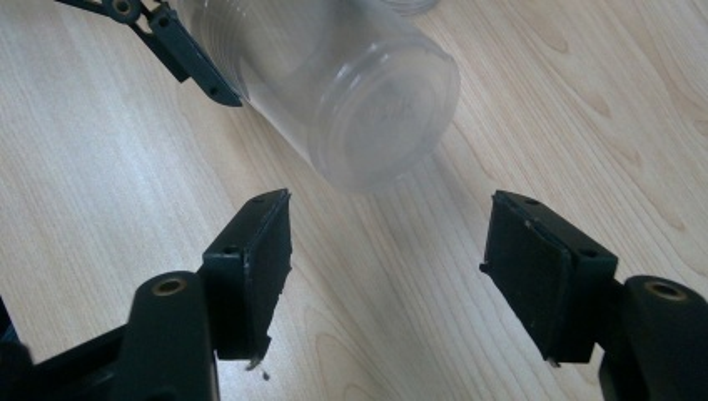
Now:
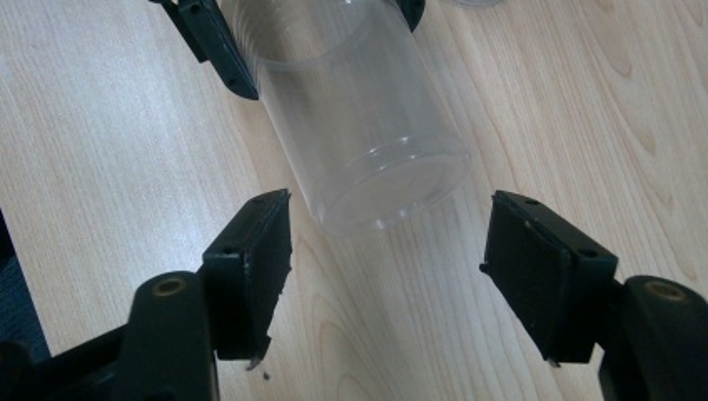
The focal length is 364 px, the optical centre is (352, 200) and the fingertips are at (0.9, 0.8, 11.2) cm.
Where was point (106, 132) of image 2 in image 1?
[84, 186]
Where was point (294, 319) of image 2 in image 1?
[288, 334]
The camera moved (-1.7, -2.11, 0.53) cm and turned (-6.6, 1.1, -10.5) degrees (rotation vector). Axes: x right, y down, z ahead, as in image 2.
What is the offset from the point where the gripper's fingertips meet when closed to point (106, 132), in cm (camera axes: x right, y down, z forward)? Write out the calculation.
In image 1: (84, 186)
Lens distortion: small
Corrected for the turn = (84, 186) rotated by (6.6, -1.1, 10.5) degrees = (79, 92)
Parallax in y = 92 - 132 = -40 px
Pixels from centre = 92 - 200 = -108 px
Depth = (focal length * move down - pixels from centre * move ahead) / parallax = (364 * (-2.11) - (-108) * 0.53) / (-40) = (-768.04 - (-57.24)) / (-40) = -710.8 / (-40) = 17.8 cm
Right of the camera ~ -12.2 cm
Down from the camera ~ -3.4 cm
Offset = (right, down, depth) - fingertips = (-12.2, -3.4, 17.8) - (0.9, 0.8, 11.2) = (-13.1, -4.2, 6.6) cm
Is that point where the fingertips would close? no
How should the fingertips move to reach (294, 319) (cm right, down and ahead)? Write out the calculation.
In image 1: (288, 334)
Lens distortion: small
Corrected for the turn = (288, 334) rotated by (6.6, -1.1, 10.5) degrees = (264, 275)
Parallax in y = 275 - 319 = -44 px
Pixels from centre = 275 - 200 = 75 px
Depth = (focal length * move down - pixels from centre * move ahead) / parallax = (364 * (-2.11) - 75 * 0.53) / (-44) = (-768.04 - 39.75) / (-44) = -807.79 / (-44) = 18.4 cm
Right of the camera = (x - centre x) * depth / focal length = (294 - 352) * 18.4 / 364 = -2.9 cm
Down from the camera = (y - centre y) * depth / focal length = (319 - 200) * 18.4 / 364 = 6.0 cm
Offset = (right, down, depth) - fingertips = (-2.9, 6.0, 18.4) - (0.9, 0.8, 11.2) = (-3.8, 5.2, 7.2) cm
Is that point where the fingertips would close? no
